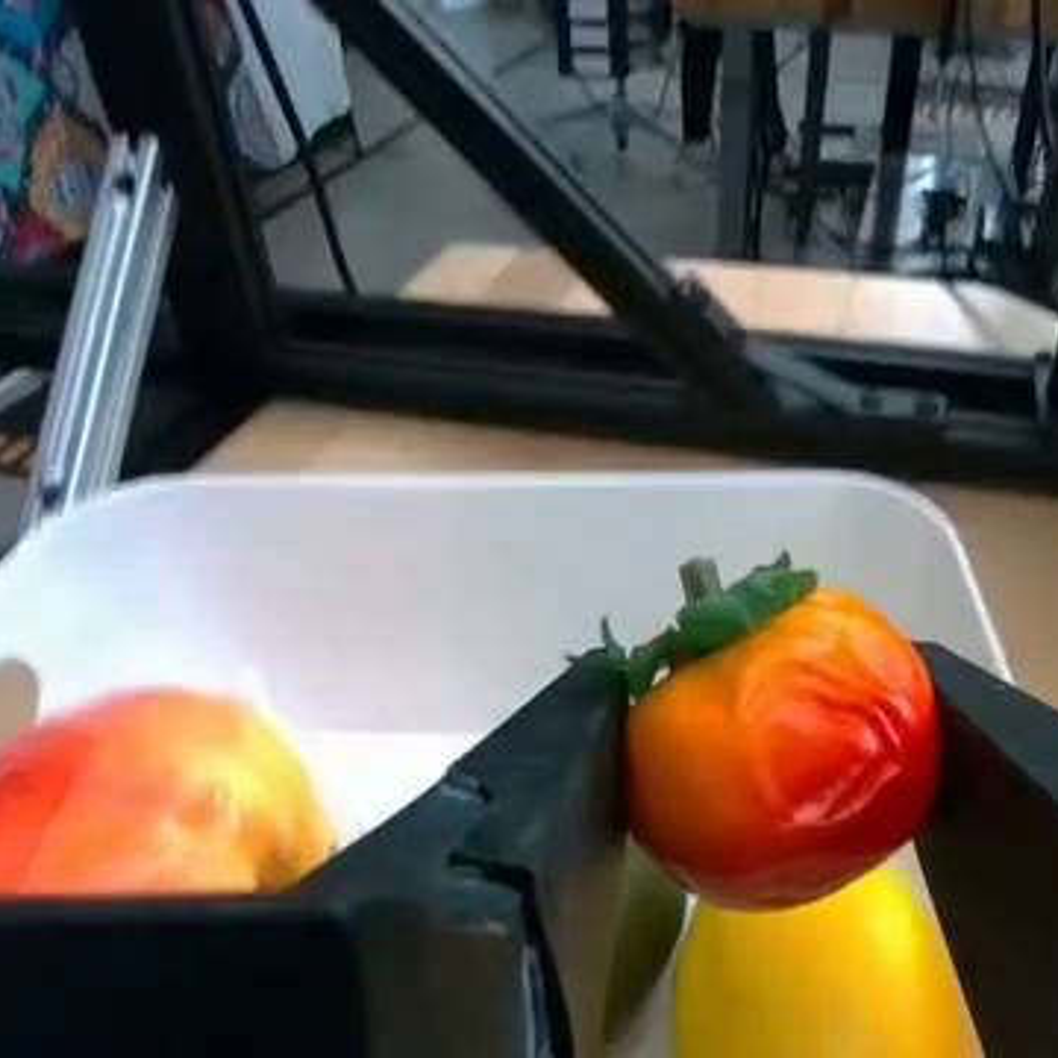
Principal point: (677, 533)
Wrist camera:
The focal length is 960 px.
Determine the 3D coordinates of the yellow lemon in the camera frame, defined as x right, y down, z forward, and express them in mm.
(20, 71, 153)
